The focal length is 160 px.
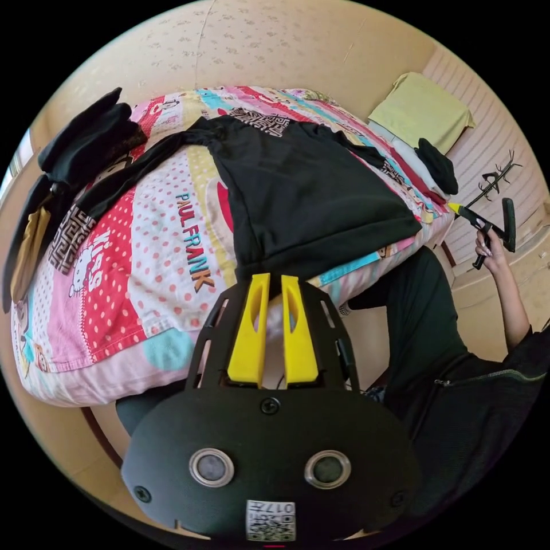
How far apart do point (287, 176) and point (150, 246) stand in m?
0.25

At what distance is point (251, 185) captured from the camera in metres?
0.24

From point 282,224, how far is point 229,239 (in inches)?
2.98

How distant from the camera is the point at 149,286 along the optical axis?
0.494 ft

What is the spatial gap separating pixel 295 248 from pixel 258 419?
185mm

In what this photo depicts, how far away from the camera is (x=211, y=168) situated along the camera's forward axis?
0.25 meters

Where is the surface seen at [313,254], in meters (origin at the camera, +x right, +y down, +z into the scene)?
(0.048, -0.035, 0.211)

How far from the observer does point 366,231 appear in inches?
9.67

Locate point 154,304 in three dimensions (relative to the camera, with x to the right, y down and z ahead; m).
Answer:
(-0.128, 0.025, 0.139)

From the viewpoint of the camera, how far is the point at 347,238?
0.756 feet

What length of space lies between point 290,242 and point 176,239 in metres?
0.15

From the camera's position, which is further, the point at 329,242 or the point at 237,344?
the point at 329,242

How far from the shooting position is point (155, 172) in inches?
8.83

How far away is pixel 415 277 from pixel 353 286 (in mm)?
299

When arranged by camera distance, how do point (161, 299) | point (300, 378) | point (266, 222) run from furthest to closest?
point (266, 222) → point (161, 299) → point (300, 378)

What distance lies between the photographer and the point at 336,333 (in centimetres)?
8.0

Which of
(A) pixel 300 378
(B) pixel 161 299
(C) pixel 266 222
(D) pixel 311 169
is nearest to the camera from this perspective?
(A) pixel 300 378

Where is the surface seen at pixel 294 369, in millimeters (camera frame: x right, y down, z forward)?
(7, 39, 64)

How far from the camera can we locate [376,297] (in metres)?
0.53

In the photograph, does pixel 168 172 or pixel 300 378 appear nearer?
pixel 300 378

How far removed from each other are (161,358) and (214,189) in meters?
0.26

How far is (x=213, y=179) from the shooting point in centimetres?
24.0

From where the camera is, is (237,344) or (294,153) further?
(294,153)
